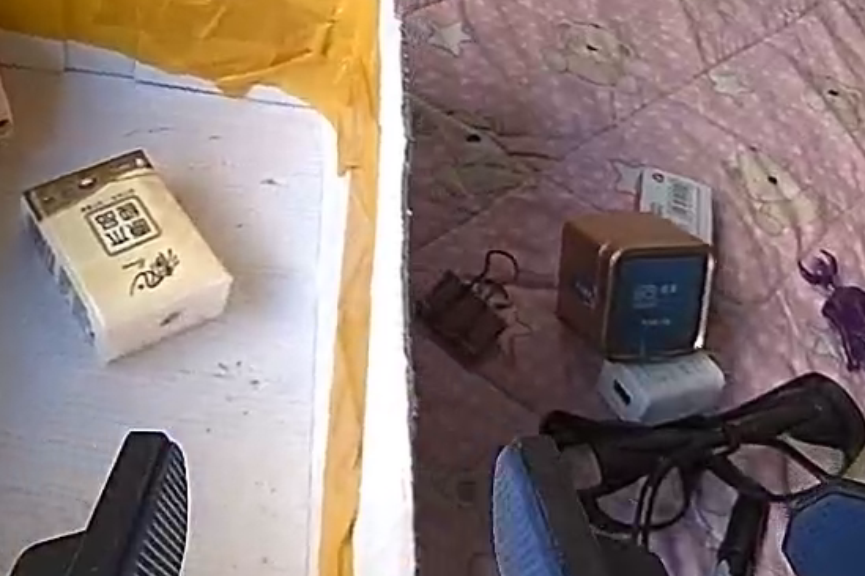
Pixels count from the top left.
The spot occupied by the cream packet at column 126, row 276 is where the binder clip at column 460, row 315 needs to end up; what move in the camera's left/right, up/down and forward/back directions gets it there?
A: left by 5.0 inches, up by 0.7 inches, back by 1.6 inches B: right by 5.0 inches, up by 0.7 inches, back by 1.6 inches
A: left by 5.0 inches, up by 0.7 inches, back by 1.6 inches
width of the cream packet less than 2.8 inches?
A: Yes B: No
A: Yes
